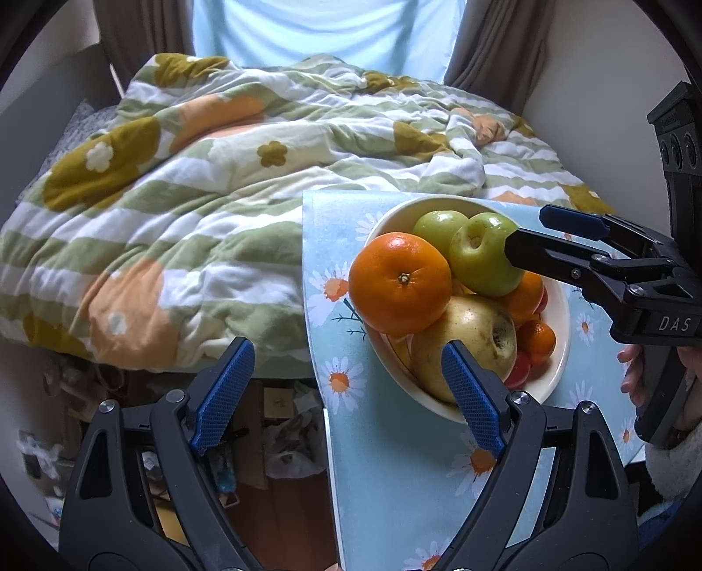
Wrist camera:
Operator: Which has more distance from the camera: the spot at pixel 280,188 or the spot at pixel 223,368?
Robot: The spot at pixel 280,188
Operator: In this picture, how far from the camera is the spot at pixel 222,131? [millimetres]
Robot: 539 mm
Operator: Check whether the distance from the camera to the spot at pixel 324,395 exceeds 400 mm. True or false?
Robot: False
Operator: Camera distance of the spot at pixel 411,247? [millimetres]
Robot: 138 mm
Operator: the depth at the spot at pixel 230,302? [millimetres]
Robot: 370 mm
Operator: How far is the spot at pixel 245,230 from me, looking through this camera? [millimetres]
Robot: 422 mm
Operator: Checking: how far is the spot at pixel 324,395 from the spot at pixel 280,188? [millimetres]
Robot: 460 mm
Operator: Measure the spot at pixel 222,131 to the spot at pixel 245,230, straight line. [millimetres]
Robot: 321 mm
